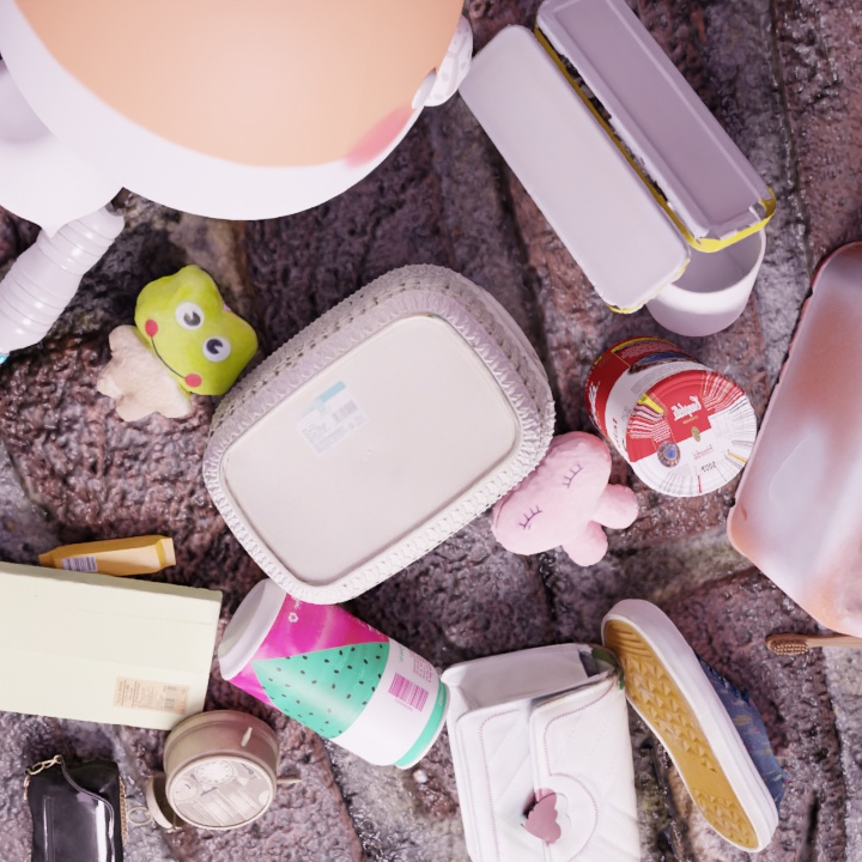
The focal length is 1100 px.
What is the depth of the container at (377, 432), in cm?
74.9
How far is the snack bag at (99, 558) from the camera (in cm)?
82.7
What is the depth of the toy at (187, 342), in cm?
77.4
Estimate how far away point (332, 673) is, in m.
0.786
